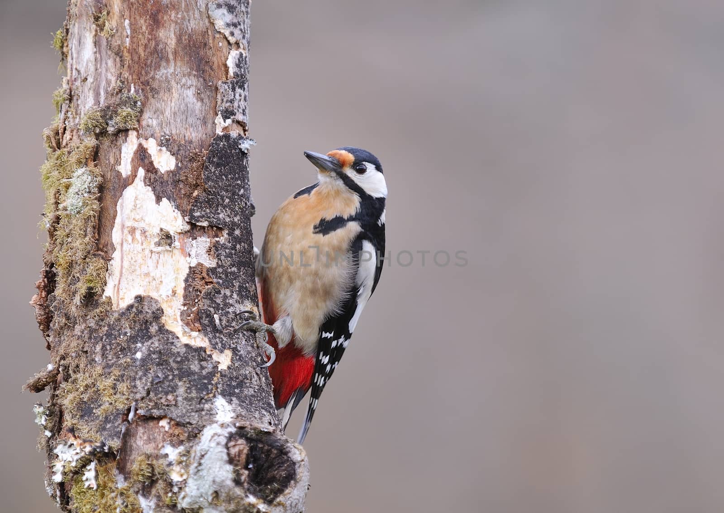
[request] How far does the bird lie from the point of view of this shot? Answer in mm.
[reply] The depth is 598mm.
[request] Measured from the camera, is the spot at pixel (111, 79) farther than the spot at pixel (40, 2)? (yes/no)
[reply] No
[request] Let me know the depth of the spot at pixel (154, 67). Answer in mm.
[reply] Its depth is about 495mm.
